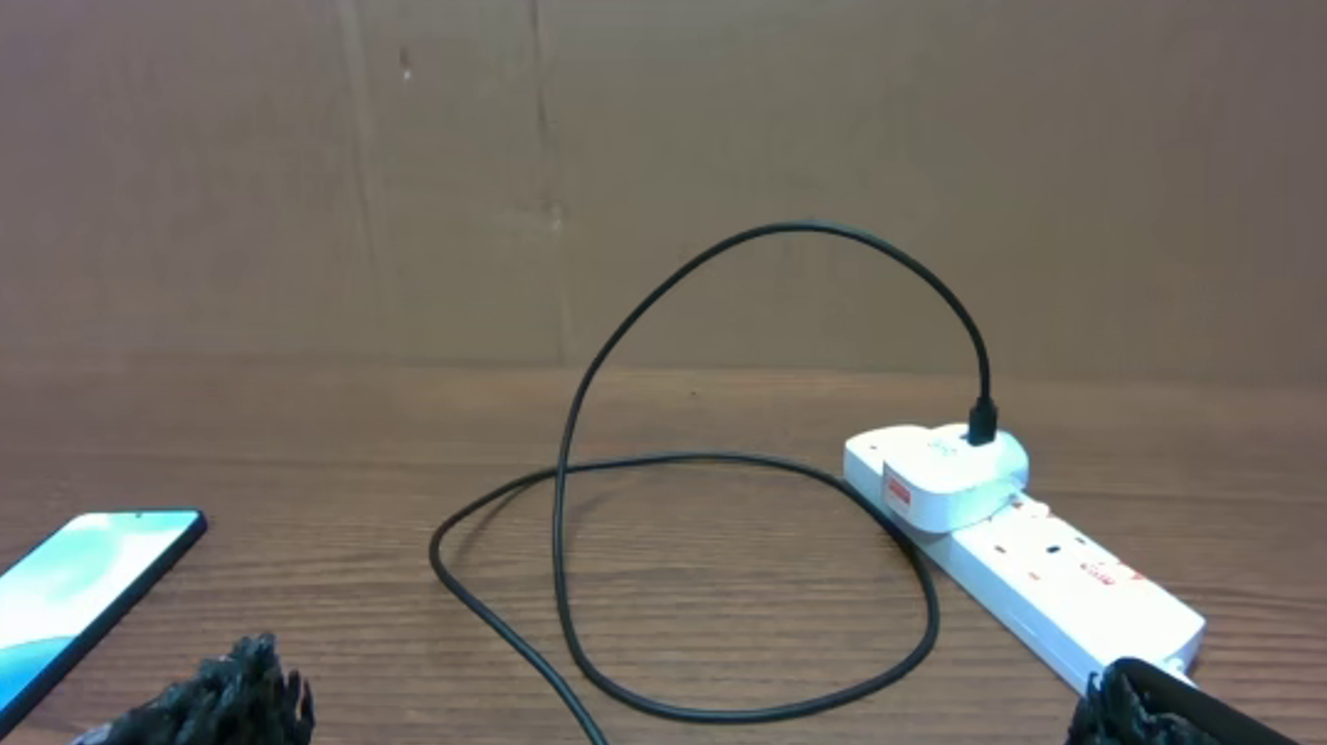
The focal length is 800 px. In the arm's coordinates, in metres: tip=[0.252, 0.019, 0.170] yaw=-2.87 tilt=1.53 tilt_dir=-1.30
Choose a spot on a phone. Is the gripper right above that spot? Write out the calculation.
Phone: pixel (11, 642)
Going straight down, the gripper lands: below the picture
Offset right in the picture ≈ -0.317 m
Offset up in the picture ≈ 0.200 m
Picture right, in the arm's axes = (cos(yaw), sin(yaw)) = (cos(-2.87), sin(-2.87)) = (-0.963, -0.268)
Picture up, in the arm's axes = (-sin(yaw), cos(yaw)) = (0.268, -0.963)
Move = offset right * picture right + offset up * picture up = -0.317 * (-0.963, -0.268) + 0.200 * (0.268, -0.963) = (0.359, -0.108) m
New position = tip + move = (0.252, 0.019) + (0.359, -0.108) = (0.611, -0.089) m
Length of the move = sqrt(0.359^2 + (-0.108)^2) = 0.375 m
Lined up (within 0.02 m)? 0.375 >= 0.02, so no
